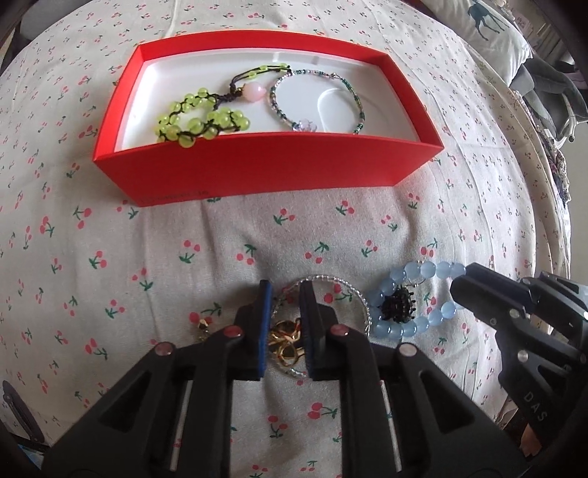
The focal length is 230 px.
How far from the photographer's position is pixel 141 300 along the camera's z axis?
3.92 inches

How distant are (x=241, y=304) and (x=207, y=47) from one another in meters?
0.16

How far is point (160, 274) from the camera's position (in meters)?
0.11

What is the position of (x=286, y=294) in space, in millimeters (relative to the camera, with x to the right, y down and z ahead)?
(1, 34, 119)

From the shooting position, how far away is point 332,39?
10.9 centimetres

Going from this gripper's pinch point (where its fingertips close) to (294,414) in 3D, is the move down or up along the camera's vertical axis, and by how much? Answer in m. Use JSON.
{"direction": "down", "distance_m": 0.071}

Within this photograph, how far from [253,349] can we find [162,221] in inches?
3.44

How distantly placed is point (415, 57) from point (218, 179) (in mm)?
365

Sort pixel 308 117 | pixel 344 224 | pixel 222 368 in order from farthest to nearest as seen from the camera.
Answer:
pixel 344 224 → pixel 308 117 → pixel 222 368

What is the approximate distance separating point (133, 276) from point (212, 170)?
7.2 centimetres

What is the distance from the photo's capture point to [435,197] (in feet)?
0.50

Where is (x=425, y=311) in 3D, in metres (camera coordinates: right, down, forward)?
(0.101, 0.057, 0.130)

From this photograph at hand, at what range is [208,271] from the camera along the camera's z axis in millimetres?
114

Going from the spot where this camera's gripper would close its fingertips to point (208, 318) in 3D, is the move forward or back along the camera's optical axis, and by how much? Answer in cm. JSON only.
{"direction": "back", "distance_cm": 2.2}

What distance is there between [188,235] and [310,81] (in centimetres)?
11.9

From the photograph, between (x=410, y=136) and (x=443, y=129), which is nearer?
(x=410, y=136)

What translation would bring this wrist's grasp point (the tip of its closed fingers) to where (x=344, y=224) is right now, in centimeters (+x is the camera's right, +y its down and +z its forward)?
(3.7, -3.9, 0.4)

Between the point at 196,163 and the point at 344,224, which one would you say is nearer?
the point at 196,163

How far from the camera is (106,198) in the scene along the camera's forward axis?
0.349 ft

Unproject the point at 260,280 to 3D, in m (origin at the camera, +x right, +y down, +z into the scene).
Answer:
(-0.013, 0.026, 0.119)

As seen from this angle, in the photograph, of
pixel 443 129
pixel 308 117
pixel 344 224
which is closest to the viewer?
pixel 308 117

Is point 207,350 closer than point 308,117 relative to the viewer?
Yes

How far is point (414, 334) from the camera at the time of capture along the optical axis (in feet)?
0.40

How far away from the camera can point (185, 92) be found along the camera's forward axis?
0.323 feet

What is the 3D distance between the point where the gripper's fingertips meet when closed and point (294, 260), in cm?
2.1

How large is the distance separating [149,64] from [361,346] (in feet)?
0.60

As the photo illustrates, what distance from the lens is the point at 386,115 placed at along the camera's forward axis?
0.410ft
